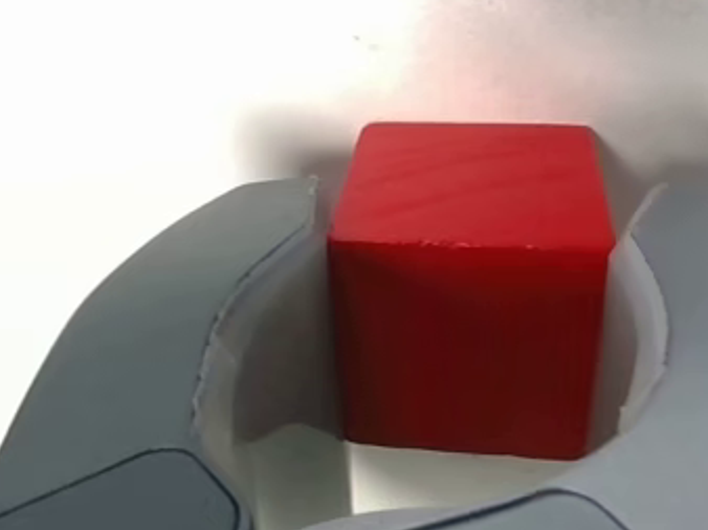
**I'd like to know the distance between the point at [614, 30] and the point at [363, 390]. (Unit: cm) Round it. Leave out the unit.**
7

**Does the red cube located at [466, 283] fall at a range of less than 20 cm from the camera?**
Yes

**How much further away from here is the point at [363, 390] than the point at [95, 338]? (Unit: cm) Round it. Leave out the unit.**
4

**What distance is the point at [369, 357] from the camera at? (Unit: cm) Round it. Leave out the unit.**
12

